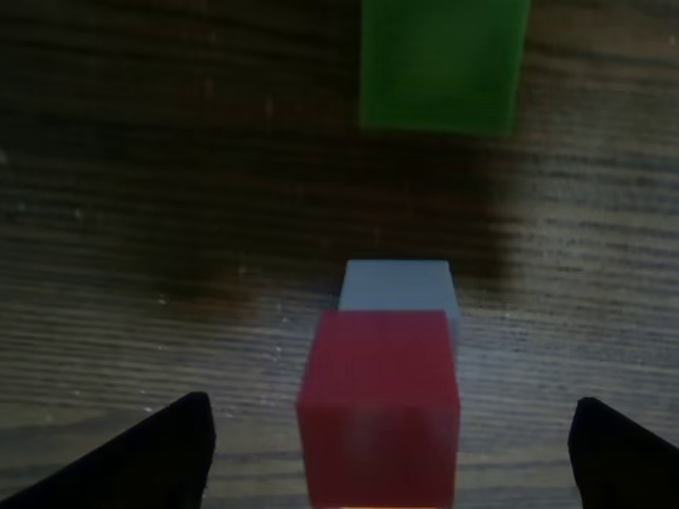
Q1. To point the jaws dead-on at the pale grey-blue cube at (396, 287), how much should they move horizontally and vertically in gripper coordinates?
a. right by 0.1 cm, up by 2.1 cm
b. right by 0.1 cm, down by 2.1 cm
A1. a

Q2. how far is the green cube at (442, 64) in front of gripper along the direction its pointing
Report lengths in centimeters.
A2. 0.8 cm

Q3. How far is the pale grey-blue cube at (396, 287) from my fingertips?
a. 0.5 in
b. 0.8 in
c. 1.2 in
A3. c

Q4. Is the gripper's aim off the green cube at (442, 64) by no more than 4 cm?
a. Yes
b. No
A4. b

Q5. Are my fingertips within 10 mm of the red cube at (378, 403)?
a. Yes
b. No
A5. b

